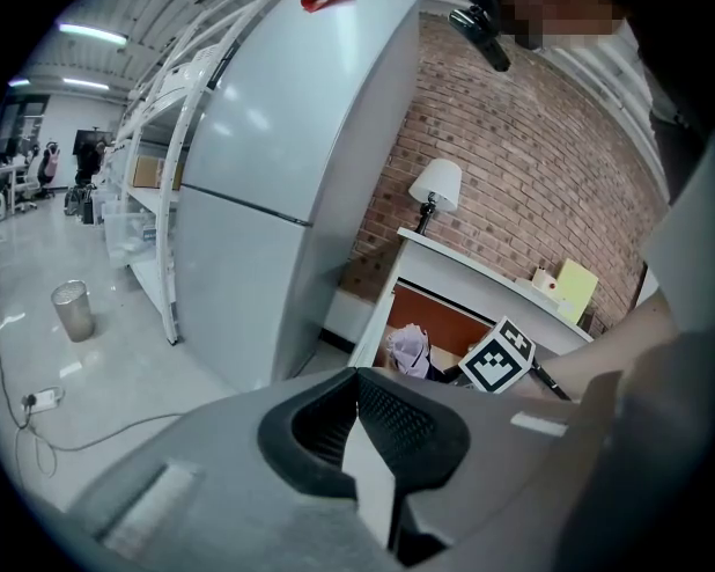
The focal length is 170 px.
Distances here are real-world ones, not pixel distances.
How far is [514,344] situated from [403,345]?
0.171 metres

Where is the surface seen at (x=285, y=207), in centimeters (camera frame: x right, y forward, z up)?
(-14.2, 31.4, 15.4)

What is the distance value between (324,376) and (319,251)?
1.304 ft

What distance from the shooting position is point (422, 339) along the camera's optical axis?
292 mm

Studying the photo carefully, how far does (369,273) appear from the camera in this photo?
93.9cm

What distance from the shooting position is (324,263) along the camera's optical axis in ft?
1.774

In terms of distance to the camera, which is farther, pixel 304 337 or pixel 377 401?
pixel 304 337

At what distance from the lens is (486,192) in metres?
0.696

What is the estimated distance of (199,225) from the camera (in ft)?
1.226

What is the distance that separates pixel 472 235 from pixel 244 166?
0.949m

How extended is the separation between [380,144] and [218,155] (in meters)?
0.501

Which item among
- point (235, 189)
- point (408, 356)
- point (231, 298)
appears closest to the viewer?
point (408, 356)

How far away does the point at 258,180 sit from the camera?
1.010 feet

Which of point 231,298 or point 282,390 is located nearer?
point 282,390

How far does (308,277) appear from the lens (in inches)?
17.73

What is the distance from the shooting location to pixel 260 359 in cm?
45.3

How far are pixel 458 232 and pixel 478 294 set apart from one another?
591 millimetres

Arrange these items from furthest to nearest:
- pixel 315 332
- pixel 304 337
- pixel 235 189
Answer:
pixel 315 332
pixel 304 337
pixel 235 189

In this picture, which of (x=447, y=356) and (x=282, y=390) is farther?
(x=447, y=356)

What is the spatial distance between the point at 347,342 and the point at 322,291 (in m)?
0.490

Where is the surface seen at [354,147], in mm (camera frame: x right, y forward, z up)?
(-7, 350, 327)

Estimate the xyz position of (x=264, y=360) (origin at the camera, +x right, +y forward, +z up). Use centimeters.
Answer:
(-27.0, 45.1, -21.8)

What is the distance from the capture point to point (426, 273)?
1.140ft
